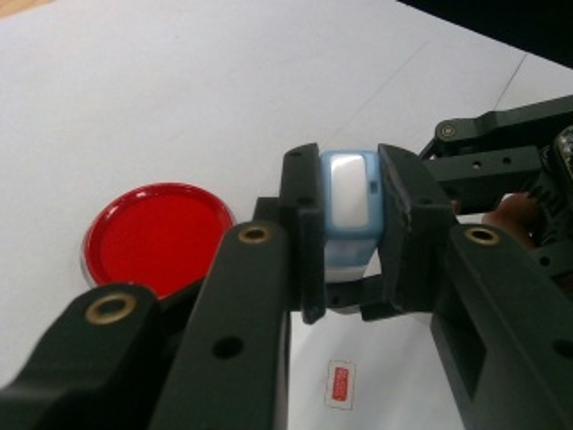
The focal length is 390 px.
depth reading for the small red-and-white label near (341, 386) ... 186 millimetres
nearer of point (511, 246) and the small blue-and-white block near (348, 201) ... point (511, 246)
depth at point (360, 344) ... 198 millimetres
